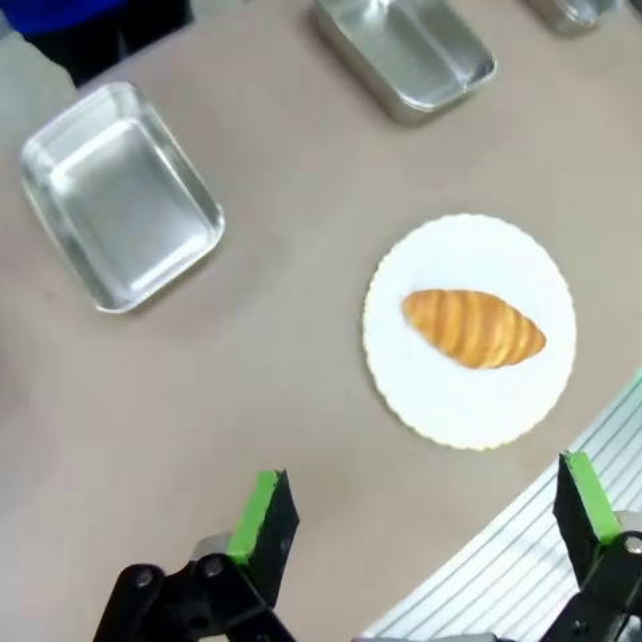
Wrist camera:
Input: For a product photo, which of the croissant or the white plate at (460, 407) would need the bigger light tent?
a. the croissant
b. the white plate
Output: b
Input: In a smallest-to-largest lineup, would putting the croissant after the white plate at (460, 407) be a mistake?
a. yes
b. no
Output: a
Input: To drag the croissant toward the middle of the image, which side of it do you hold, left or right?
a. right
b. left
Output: b
